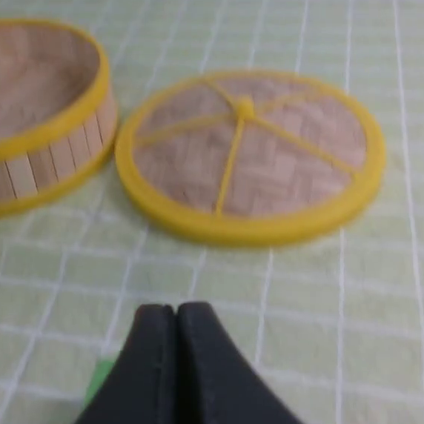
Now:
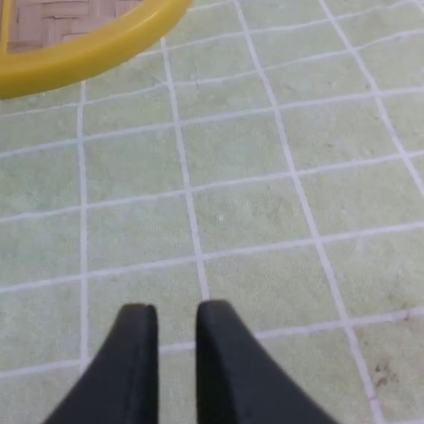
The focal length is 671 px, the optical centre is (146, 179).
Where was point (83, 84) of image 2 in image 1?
[271, 253]
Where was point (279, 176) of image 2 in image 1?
[411, 396]
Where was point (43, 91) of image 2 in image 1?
[241, 251]
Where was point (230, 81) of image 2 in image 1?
[391, 293]
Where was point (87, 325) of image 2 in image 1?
out of view
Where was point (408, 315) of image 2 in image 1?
out of view
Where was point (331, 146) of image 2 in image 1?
out of view
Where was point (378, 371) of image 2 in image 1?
out of view
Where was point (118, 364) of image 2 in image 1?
on the gripper
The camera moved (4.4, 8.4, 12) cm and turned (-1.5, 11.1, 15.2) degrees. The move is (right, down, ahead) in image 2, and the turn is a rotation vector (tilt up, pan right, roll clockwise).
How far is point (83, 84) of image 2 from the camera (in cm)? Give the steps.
Match in image 1: (271, 253)
Lens distortion: small
Corrected for the turn = (271, 253) rotated by (1.5, -11.1, -15.2) degrees = (153, 217)
Disparity in y = 217 - 84 = 133 px
Pixels from centre = 217 - 179 = 38 px
Depth = (focal length * move down - pixels from centre * move ahead) / disparity = (671 * 8.4 - 38 * 12) / 133 = (5636.4 - 456) / 133 = 5180.4 / 133 = 39.0 cm
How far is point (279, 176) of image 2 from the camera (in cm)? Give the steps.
Match in image 1: (411, 396)
Lens distortion: small
Corrected for the turn = (411, 396) rotated by (1.5, -11.1, -15.2) degrees = (311, 309)
Disparity in y = 309 - 176 = 133 px
Pixels from centre = 309 - 179 = 130 px
Depth = (focal length * move down - pixels from centre * move ahead) / disparity = (671 * 8.4 - 130 * 12) / 133 = (5636.4 - 1560) / 133 = 4076.4 / 133 = 30.6 cm
